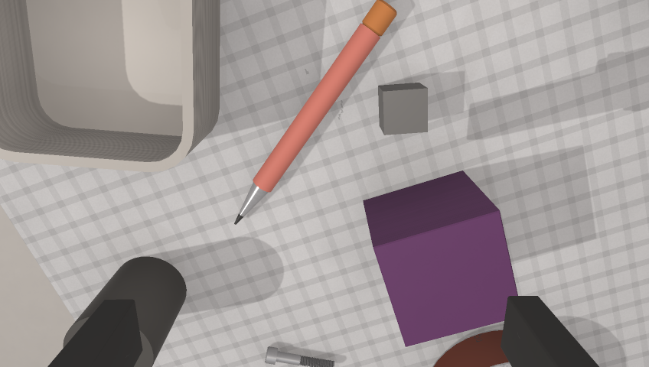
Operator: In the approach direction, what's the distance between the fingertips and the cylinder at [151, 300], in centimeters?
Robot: The cylinder at [151, 300] is 8.6 cm ahead.
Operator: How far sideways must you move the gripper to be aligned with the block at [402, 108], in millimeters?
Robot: Should be 36 mm to the right.
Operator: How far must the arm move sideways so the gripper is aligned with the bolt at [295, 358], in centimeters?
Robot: For the bolt at [295, 358]: 1.5 cm to the left.
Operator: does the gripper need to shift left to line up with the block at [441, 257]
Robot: no
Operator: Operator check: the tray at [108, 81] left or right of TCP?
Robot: Confirmed: left.
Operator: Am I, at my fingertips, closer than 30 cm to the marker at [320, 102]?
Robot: yes
